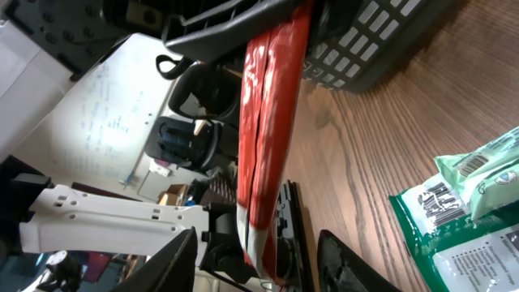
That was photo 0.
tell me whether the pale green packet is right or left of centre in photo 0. right
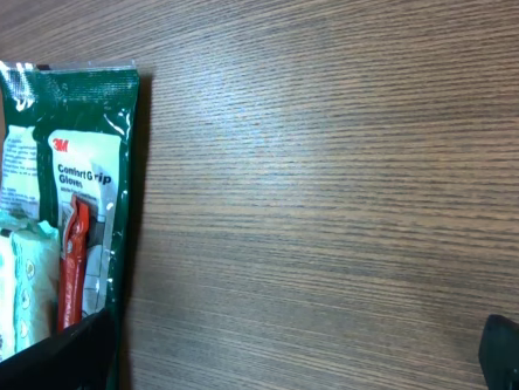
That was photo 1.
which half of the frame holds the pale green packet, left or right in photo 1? left
